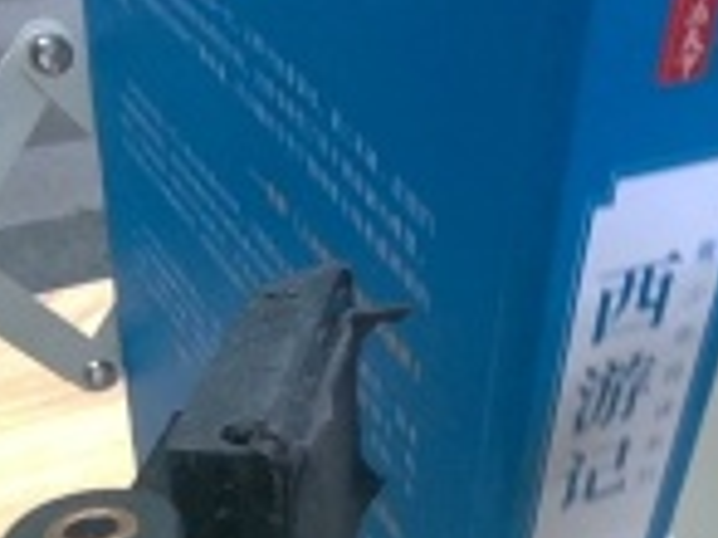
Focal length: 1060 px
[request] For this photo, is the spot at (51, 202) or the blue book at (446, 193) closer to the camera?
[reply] blue book at (446, 193)
